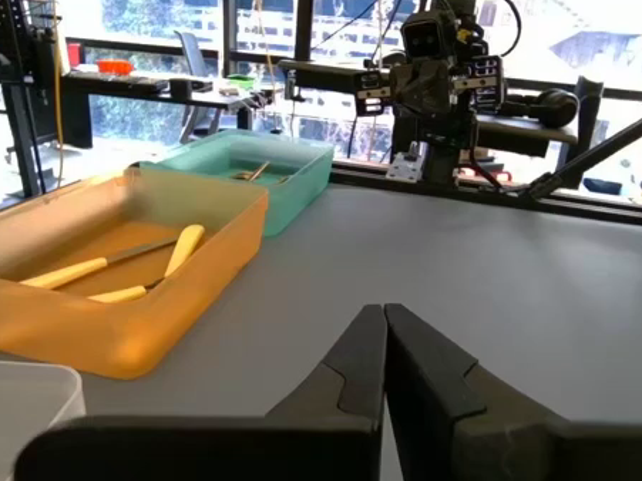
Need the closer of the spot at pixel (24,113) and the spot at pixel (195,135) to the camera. spot at pixel (24,113)
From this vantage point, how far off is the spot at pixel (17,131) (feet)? 8.3
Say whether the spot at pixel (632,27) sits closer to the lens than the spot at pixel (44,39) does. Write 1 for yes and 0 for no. 0
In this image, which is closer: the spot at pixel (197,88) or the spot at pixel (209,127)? spot at pixel (197,88)
